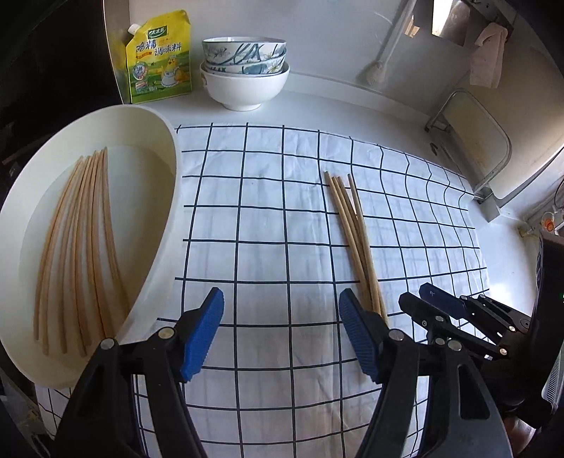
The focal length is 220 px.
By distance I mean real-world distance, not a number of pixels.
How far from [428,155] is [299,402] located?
478 mm

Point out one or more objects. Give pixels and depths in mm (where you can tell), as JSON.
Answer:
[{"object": "yellow seasoning pouch", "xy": [160, 59]}, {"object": "checked cloth", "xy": [267, 217], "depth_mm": 219}, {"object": "board", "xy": [472, 140]}, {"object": "white oval tray", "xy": [166, 225]}]

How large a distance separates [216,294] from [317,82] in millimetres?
410

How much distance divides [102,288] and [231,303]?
0.120 m

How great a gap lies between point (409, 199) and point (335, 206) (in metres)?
0.130

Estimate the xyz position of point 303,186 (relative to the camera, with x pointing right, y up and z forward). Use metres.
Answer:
(0.025, 0.058, 0.245)

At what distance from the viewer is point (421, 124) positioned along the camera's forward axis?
1.309ft

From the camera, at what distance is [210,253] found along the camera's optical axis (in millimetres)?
194

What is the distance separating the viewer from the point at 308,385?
0.155 meters

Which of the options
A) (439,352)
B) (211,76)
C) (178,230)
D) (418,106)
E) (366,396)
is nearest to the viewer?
(439,352)

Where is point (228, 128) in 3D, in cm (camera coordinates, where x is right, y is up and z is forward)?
(-6.9, 14.0, 24.8)

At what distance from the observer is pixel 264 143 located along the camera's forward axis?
9.94 inches

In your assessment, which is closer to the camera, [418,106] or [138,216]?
[138,216]

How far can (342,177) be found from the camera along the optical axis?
0.861ft

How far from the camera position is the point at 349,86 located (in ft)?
1.112

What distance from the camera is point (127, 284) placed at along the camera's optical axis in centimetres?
14.3

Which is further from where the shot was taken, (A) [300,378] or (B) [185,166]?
(B) [185,166]

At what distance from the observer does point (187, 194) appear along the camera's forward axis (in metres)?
0.217
